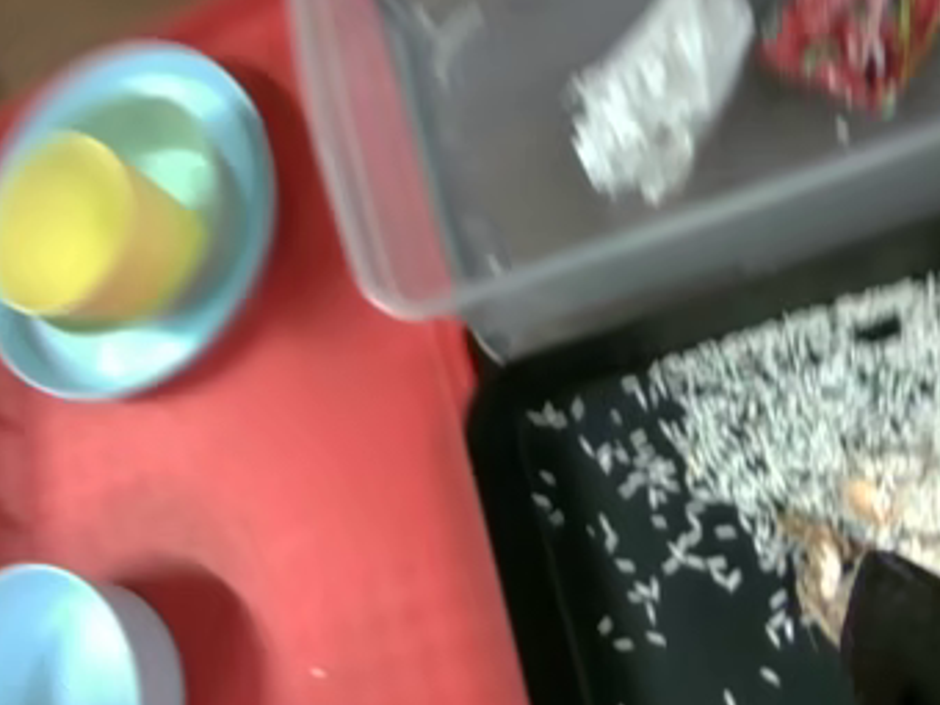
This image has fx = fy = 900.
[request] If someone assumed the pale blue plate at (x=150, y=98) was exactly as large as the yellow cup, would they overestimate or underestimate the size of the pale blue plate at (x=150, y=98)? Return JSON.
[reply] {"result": "underestimate"}
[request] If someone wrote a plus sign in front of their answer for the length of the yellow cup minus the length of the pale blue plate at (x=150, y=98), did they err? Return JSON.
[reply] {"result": "yes"}
